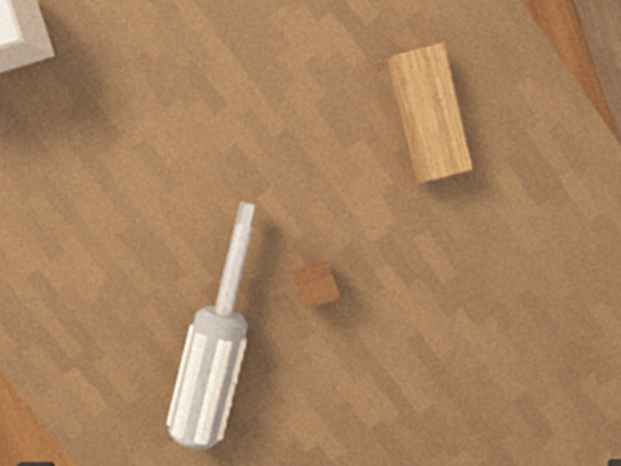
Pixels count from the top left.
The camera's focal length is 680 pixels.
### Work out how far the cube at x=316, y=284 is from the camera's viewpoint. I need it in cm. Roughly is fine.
Depth: 32cm.

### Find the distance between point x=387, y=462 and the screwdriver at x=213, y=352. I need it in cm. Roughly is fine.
The distance is about 11cm.

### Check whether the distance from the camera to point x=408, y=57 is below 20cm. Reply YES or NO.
NO

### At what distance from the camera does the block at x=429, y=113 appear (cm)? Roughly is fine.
That's 32cm.

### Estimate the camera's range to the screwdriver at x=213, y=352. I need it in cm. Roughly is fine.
Maybe 31cm.

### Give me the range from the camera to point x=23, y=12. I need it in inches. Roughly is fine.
About 12in from the camera.

